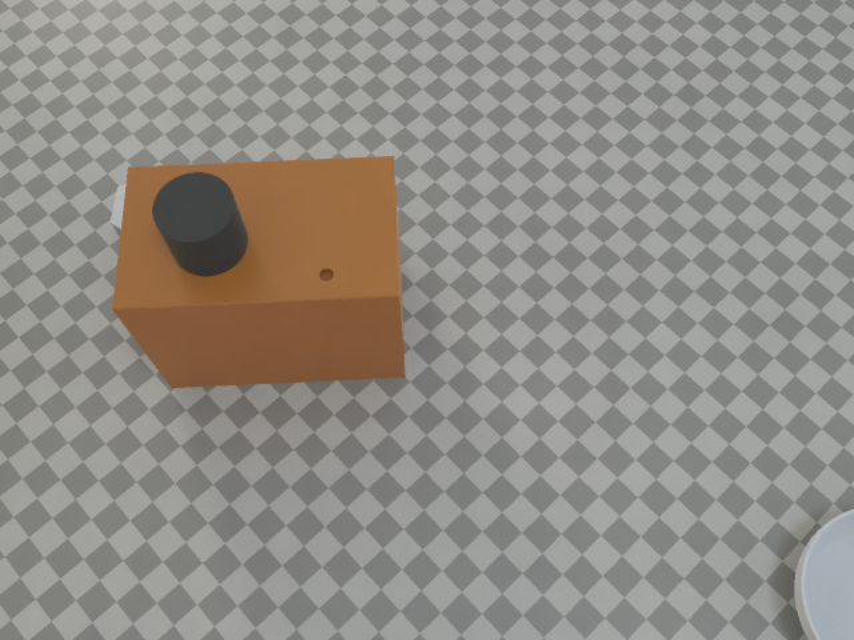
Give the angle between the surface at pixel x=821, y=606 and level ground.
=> 0 deg
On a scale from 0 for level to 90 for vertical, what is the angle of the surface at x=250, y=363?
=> 90 deg
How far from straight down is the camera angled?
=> 25 deg
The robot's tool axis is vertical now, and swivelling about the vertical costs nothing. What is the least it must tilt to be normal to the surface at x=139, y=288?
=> 0 deg
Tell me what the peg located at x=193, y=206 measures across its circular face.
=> 3 centimetres
